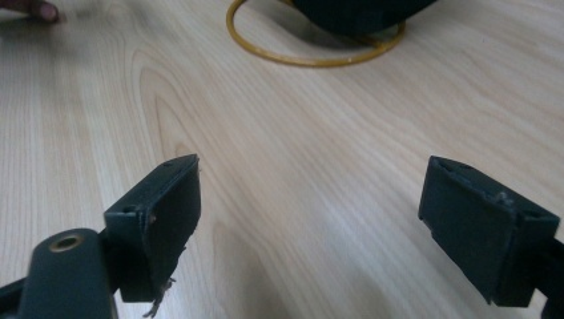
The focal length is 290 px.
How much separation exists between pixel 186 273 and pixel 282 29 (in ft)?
0.686

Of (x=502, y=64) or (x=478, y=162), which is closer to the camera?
(x=478, y=162)

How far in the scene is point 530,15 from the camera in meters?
0.266

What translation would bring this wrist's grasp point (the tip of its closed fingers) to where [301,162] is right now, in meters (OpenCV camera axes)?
(0.002, -0.005, 0.049)

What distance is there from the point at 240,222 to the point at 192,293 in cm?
3.6

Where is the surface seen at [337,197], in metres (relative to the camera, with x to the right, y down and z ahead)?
(0.028, 0.019, 0.147)

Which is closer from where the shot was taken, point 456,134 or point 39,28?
point 456,134

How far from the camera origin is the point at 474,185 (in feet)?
0.243

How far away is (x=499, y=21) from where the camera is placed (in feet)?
0.847

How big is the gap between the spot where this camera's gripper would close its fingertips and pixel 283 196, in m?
0.038

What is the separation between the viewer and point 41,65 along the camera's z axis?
22.1 cm

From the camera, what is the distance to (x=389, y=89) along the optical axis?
0.200m

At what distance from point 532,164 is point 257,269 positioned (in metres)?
0.161

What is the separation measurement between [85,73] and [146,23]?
79 millimetres

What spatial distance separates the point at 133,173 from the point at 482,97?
0.739 ft

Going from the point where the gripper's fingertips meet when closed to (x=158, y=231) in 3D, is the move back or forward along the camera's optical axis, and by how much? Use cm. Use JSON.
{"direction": "back", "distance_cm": 4.4}

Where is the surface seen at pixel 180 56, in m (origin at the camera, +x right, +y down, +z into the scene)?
(-0.080, -0.081, 0.226)

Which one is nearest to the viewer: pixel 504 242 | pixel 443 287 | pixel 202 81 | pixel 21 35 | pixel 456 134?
pixel 504 242

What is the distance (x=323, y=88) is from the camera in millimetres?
201

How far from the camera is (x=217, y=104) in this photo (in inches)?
7.54

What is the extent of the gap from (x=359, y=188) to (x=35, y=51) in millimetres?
274

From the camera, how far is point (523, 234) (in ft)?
0.202

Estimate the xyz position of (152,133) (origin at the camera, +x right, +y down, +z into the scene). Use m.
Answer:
(-0.079, -0.016, 0.176)

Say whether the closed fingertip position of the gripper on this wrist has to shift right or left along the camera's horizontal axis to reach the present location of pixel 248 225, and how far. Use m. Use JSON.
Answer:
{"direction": "left", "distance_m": 0.025}

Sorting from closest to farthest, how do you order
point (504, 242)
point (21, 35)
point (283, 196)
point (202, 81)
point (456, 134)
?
point (504, 242), point (283, 196), point (456, 134), point (202, 81), point (21, 35)

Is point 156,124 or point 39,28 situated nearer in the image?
point 156,124

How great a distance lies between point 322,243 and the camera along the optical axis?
132mm
